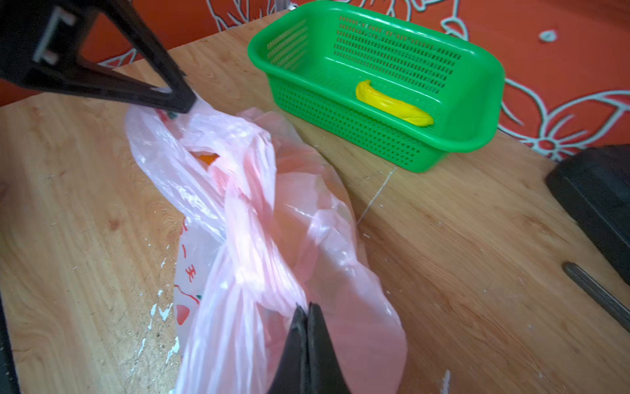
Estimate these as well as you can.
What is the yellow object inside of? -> The green basket
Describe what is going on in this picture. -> Black gripper parts reach toward a thin, pale pink plastic bag on a wooden surface, and the bag's top is pulled upward at the left. Behind it is a plastic container with a yellow item in it. The background is orange-red with white flower-like line drawings, and there are dark objects at the right edge.
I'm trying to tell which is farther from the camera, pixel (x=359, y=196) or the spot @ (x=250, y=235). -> pixel (x=359, y=196)
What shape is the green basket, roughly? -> Rectangular with rounded corners
